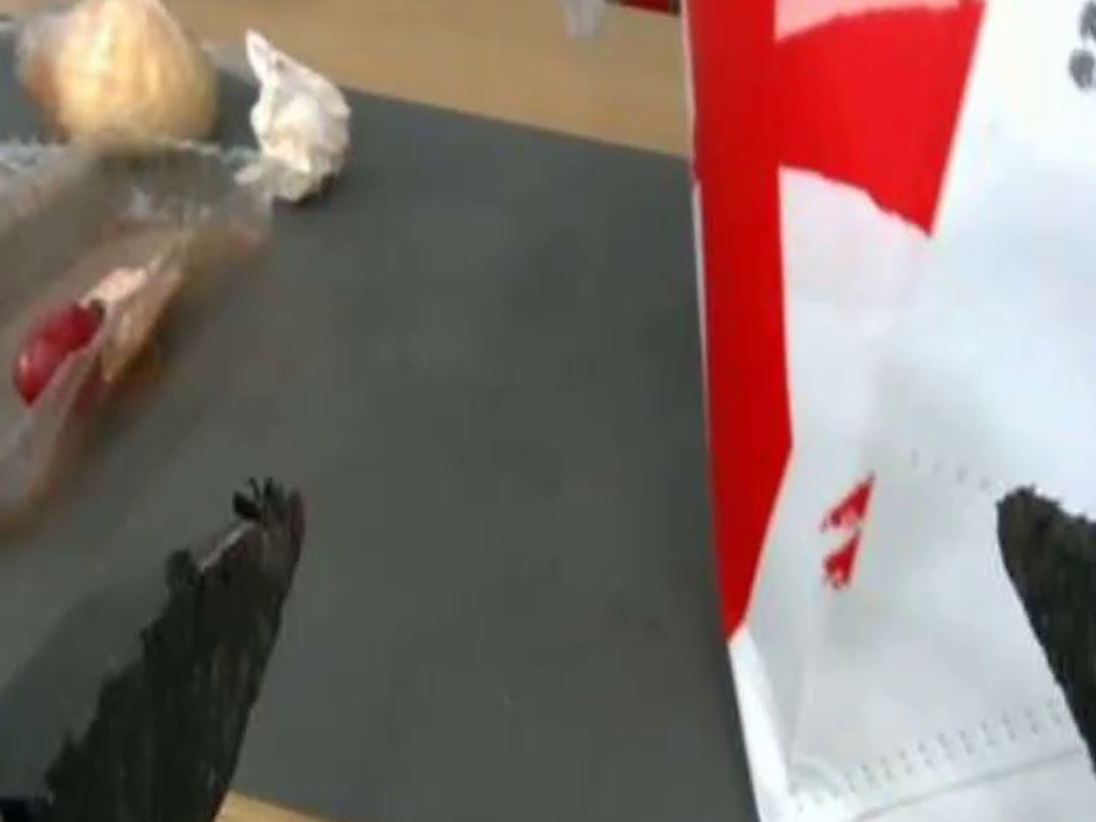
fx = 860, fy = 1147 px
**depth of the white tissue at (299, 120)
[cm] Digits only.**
45.3

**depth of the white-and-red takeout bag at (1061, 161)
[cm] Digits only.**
15.7

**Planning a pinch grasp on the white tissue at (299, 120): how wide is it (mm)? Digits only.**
51

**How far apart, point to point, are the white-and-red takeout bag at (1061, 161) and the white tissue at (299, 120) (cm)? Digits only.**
39.5

